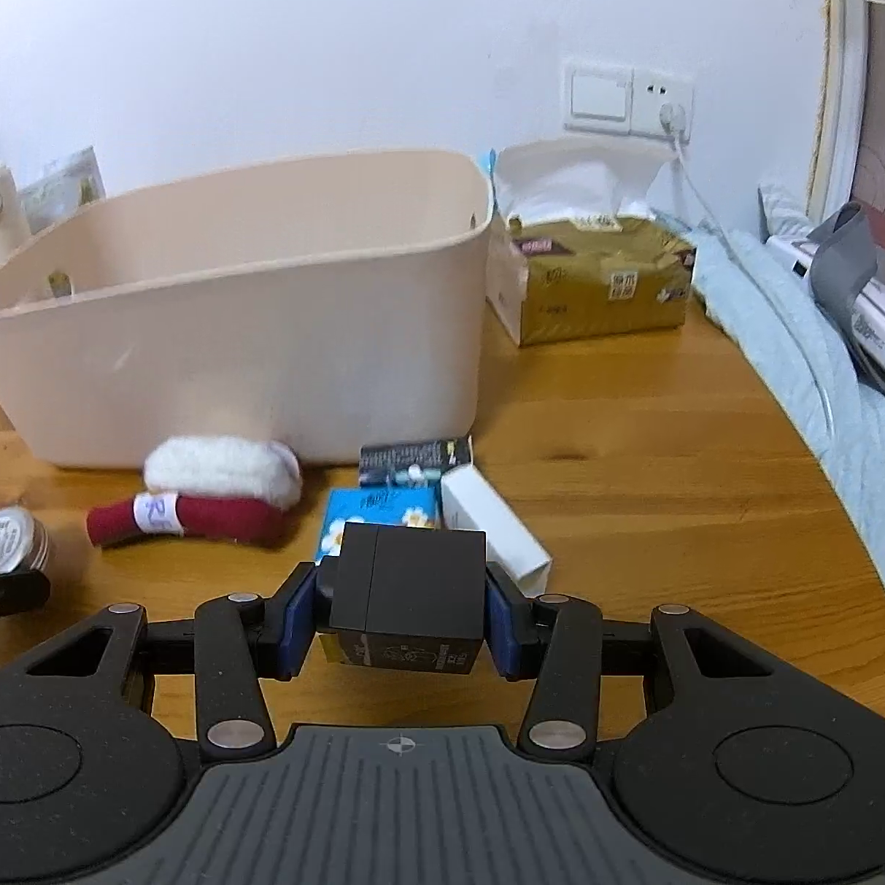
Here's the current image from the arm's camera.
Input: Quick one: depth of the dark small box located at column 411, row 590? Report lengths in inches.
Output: 4.8 inches.
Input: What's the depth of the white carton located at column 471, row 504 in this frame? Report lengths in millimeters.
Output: 212 millimeters.
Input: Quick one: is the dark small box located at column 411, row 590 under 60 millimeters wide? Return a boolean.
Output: True
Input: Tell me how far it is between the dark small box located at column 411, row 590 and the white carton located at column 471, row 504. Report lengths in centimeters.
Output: 9.4 centimeters.
